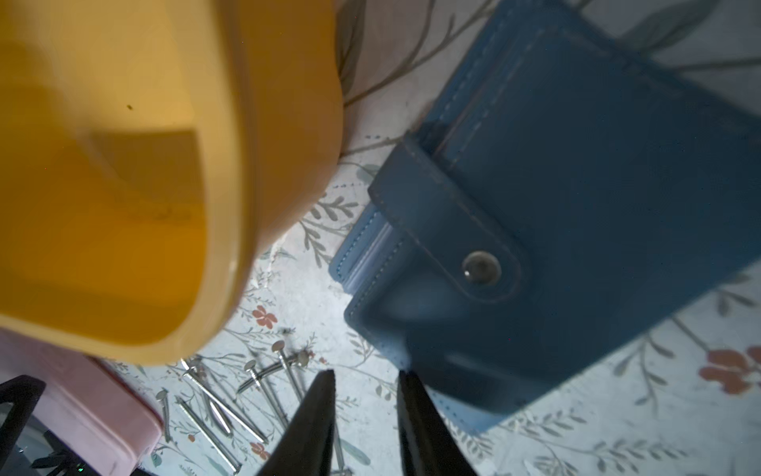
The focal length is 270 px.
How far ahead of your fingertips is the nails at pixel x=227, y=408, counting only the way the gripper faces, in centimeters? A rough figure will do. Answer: 5
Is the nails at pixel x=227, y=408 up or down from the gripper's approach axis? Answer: down
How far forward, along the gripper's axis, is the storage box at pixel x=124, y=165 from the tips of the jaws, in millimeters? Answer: 66
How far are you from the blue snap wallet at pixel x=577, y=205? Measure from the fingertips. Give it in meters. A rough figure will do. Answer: 0.08
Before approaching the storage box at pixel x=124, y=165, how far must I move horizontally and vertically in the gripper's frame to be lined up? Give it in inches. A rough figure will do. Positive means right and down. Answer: -5, -2
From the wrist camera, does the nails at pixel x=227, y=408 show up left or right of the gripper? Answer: left
